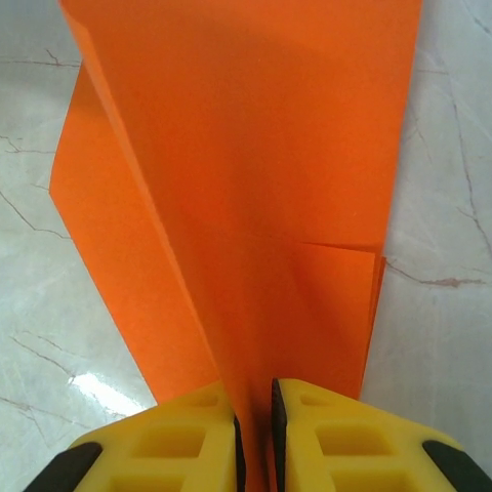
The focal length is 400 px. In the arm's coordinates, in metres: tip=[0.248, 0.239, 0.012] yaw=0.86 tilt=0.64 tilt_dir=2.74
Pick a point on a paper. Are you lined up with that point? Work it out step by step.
Paper: pixel (270, 174)
Going straight down, the gripper lands at: (260, 399)
Gap right in the image ≈ 0.003 m
Gap up in the image ≈ 0.053 m
Image right, in the arm's axes = (cos(yaw), sin(yaw)) = (cos(0.86), sin(0.86)) = (0.652, 0.758)
Image up, in the arm's axes = (-sin(yaw), cos(yaw)) = (-0.758, 0.652)
Move = gap right · image right + gap up · image up = 0.003 · (0.652, 0.758) + 0.053 · (-0.758, 0.652) = (-0.038, 0.037) m
Target = tip + move = (0.248, 0.239) + (-0.038, 0.037) = (0.210, 0.276) m
Length of the move = √((-0.038)² + 0.037²) = 0.053 m
Lined up (within 0.02 m)? 0.053 ≥ 0.02, so no
